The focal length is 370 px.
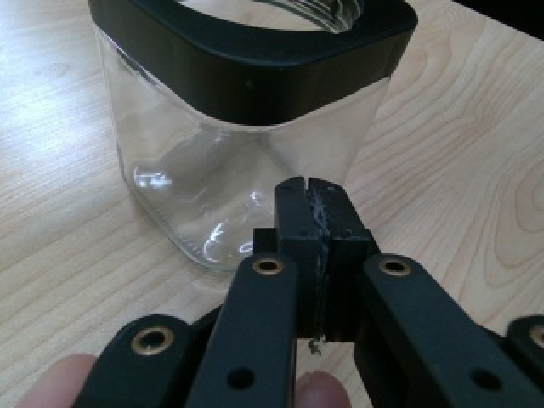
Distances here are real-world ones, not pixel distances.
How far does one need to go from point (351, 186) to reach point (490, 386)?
5.08 inches

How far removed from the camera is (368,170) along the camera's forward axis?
18.2 cm

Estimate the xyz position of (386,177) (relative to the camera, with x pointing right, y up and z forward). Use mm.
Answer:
(56, 13, 181)

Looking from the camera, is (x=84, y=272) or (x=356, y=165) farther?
(x=356, y=165)

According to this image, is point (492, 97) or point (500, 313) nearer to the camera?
point (500, 313)

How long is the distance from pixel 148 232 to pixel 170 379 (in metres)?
0.09

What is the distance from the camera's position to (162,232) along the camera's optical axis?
139mm

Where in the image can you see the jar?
(250, 119)

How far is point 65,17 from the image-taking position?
0.761 feet

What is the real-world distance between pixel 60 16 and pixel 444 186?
25.1cm

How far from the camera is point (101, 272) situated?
0.406 ft

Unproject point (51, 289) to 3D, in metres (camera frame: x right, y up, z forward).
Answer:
(-0.071, -0.028, 0.117)

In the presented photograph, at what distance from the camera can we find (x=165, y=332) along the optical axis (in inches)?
2.38

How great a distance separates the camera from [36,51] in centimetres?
20.2

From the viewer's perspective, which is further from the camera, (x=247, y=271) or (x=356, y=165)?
(x=356, y=165)

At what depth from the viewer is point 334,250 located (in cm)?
8.0

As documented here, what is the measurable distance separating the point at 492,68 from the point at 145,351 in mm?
331

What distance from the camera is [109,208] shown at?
0.14 m
